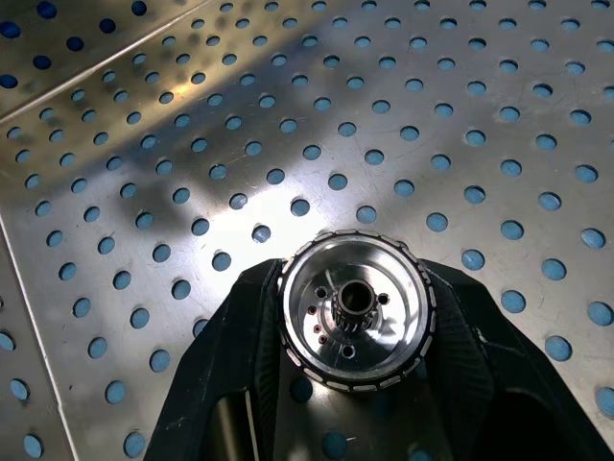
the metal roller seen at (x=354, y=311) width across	3.3 cm
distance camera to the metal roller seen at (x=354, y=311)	8.9 cm
